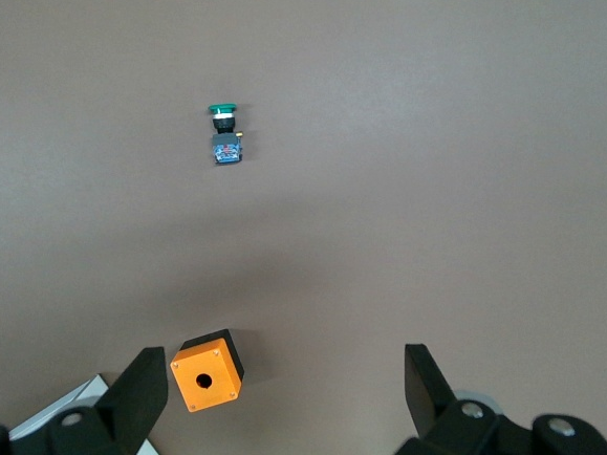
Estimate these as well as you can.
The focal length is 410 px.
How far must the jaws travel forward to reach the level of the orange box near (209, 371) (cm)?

37.1 cm

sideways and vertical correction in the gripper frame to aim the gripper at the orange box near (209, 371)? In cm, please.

12.9 cm left; 21.4 cm down

